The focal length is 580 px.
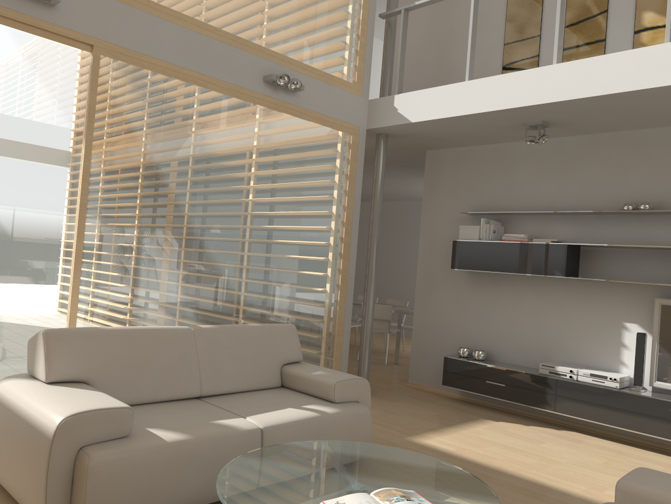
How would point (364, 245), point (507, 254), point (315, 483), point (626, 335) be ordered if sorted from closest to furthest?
point (315, 483)
point (626, 335)
point (507, 254)
point (364, 245)

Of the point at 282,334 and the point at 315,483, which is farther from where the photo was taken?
the point at 282,334

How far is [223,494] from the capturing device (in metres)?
2.28

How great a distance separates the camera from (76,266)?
3.90m

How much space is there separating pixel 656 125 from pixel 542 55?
4.60 ft

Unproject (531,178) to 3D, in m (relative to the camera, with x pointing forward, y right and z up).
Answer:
(5.78, 1.95, 0.73)

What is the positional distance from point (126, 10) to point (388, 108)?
2.59m

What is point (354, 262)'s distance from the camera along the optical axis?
5859 millimetres

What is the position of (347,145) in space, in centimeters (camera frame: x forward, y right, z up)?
(572, 12, 105)

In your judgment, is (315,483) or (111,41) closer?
(315,483)

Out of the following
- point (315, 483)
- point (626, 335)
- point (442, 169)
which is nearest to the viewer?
point (315, 483)

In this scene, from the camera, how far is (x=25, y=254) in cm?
370

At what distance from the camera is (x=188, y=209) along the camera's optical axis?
4.49m

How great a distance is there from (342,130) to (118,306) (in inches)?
107

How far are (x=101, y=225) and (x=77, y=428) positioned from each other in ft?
6.00

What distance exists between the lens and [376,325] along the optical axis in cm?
809

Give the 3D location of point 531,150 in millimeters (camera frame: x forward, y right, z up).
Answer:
(5802, 1960, 1011)

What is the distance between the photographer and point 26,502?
8.60 ft

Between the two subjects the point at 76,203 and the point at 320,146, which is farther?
the point at 320,146

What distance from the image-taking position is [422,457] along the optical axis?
2.93 metres

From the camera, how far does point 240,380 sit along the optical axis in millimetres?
3747

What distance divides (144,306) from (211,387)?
103cm

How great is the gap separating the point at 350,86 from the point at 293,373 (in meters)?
3.05
